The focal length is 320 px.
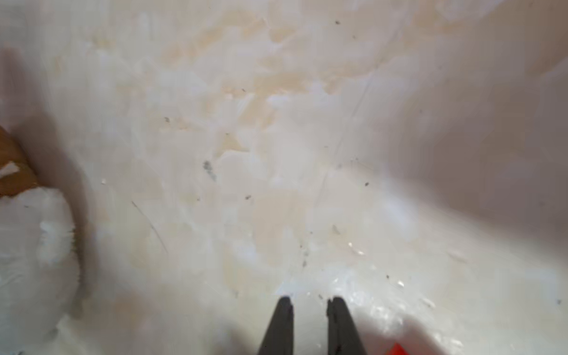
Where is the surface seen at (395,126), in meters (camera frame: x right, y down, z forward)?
(0.045, -0.020, 0.123)

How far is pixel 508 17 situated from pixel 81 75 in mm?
295

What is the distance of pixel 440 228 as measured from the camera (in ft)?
0.398

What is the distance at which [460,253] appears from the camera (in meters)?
0.119

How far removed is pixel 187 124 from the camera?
0.197m

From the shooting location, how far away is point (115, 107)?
0.792 feet

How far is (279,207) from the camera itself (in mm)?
165

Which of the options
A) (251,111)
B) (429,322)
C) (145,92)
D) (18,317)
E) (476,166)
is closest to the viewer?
(476,166)

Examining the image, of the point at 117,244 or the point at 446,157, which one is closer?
the point at 446,157

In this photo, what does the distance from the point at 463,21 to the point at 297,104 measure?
0.242ft

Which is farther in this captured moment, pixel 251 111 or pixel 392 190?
pixel 251 111

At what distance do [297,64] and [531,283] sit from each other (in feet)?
0.391

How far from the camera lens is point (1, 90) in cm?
38.3

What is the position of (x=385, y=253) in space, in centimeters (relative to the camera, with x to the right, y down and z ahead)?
(4.3, 2.9, 13.6)

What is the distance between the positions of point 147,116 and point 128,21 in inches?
2.49

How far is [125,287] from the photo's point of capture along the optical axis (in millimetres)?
274

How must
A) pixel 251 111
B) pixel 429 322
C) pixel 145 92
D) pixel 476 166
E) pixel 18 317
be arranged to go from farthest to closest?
pixel 18 317, pixel 145 92, pixel 251 111, pixel 429 322, pixel 476 166

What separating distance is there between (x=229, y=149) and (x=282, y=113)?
0.134 ft

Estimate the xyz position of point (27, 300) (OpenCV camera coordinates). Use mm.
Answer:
(-197, 86, 268)

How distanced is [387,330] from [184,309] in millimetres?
143

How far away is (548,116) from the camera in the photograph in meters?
0.095

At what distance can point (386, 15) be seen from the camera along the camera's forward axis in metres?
0.117

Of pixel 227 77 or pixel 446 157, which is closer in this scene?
pixel 446 157
